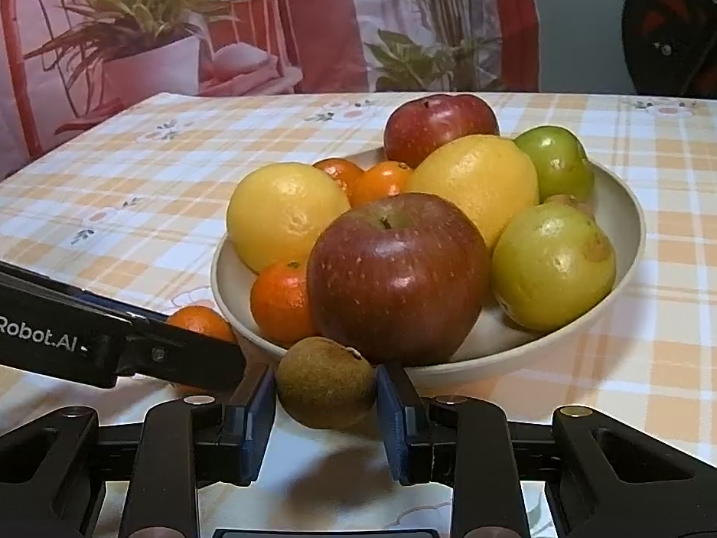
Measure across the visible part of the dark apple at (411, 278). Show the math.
Physical size ≈ 6.1 cm
Endpoints: (307, 278), (490, 278)
Apparent size = 490 - 307 = 183 px
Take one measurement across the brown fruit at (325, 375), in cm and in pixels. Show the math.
Physical size ≈ 2.3 cm
Endpoints: (325, 338), (325, 428)
Apparent size = 428 - 338 = 90 px
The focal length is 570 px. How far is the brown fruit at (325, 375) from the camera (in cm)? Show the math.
Depth = focal length × physical size / apparent size = 570 × 2.3 / 90 = 14.6 cm
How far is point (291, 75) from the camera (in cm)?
85.1
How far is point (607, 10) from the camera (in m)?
1.35
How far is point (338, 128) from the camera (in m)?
0.46
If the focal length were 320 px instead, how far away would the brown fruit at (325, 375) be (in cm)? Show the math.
Depth = focal length × physical size / apparent size = 320 × 2.3 / 90 = 8.2 cm
